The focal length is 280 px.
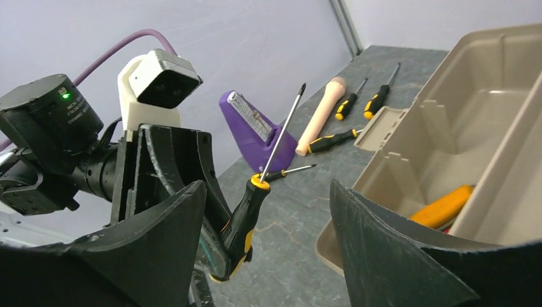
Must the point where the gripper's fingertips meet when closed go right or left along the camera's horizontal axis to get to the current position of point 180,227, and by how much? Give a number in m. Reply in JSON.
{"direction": "left", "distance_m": 0.033}

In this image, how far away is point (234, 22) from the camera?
692 mm

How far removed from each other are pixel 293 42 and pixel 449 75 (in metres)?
0.45

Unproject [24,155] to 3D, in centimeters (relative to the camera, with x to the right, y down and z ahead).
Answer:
(-22.3, 0.1, 24.8)

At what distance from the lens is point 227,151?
0.82 meters

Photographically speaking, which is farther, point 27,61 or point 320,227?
point 27,61

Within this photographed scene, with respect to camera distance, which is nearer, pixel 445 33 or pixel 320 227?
pixel 320 227

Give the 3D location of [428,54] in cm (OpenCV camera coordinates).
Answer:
(36.6, -23.2, 63.1)

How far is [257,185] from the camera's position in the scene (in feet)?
0.64

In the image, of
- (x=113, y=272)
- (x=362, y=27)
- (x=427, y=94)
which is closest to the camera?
(x=113, y=272)

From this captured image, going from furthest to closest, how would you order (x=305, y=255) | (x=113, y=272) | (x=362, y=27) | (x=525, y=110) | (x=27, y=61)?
1. (x=362, y=27)
2. (x=27, y=61)
3. (x=305, y=255)
4. (x=525, y=110)
5. (x=113, y=272)

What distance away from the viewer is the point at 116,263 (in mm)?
62

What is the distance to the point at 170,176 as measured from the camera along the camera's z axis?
0.679 ft

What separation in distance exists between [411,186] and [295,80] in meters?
0.53

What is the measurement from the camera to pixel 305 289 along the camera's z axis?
16.15 inches

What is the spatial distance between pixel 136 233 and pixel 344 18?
2.829ft

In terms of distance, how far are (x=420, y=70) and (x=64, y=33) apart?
2.492 ft

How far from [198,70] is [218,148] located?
224mm

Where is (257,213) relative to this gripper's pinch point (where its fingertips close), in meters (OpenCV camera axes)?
(-0.007, 0.025, 0.051)

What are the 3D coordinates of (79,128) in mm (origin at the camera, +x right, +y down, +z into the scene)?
(-168, -23, 242)

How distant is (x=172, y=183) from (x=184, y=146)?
5.0 cm

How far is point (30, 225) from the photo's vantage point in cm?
62.7

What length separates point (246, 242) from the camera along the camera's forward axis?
203 millimetres

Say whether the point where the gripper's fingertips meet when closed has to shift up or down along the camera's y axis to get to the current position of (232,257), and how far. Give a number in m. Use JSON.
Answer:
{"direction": "down", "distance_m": 0.057}

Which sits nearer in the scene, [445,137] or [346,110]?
[445,137]

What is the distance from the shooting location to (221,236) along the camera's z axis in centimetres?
20.6

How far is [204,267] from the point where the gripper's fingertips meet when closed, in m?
0.10
